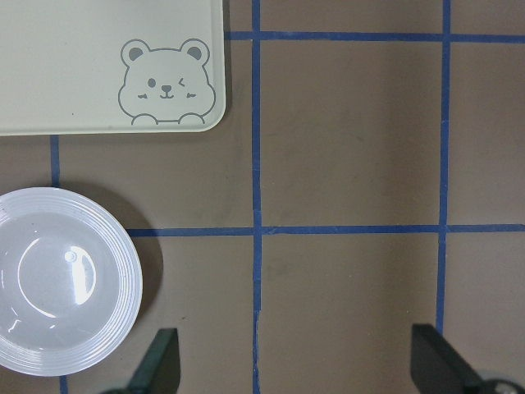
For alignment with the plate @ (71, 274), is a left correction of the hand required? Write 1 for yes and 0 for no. 1
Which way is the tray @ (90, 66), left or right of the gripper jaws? Left, judging by the image.
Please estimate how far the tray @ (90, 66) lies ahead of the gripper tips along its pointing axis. Approx. 31.4 cm.
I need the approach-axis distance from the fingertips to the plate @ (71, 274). 29.9 cm ahead.
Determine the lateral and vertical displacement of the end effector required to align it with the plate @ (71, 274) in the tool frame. The gripper should go 24.8 cm to the left and 7.1 cm down.
